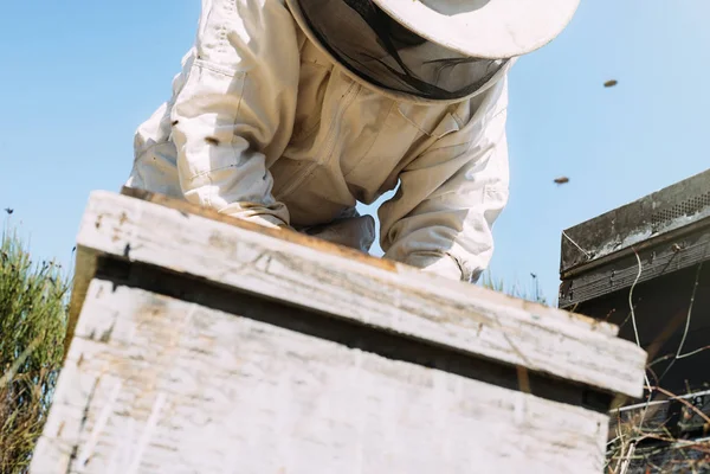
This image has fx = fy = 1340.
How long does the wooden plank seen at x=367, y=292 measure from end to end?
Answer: About 51 cm.
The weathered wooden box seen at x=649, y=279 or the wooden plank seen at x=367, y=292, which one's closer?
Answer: Pretty sure it's the wooden plank.
